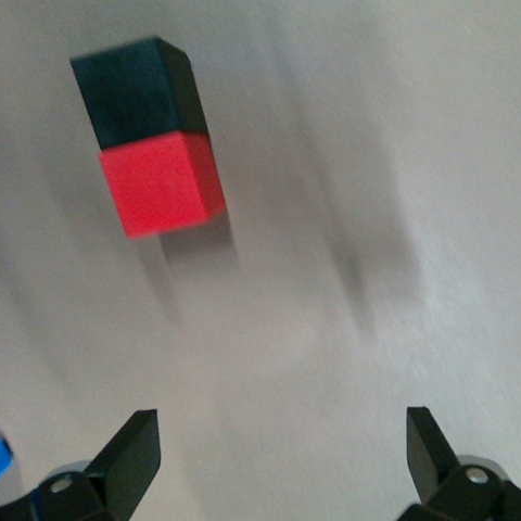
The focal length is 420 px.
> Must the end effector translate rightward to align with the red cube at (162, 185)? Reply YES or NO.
NO.
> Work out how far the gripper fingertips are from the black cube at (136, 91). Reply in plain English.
roughly 13.2 cm
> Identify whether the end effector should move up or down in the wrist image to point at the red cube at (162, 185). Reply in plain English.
Up in the wrist-cam view.
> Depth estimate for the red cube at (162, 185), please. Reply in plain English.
Maybe 15.7 cm.
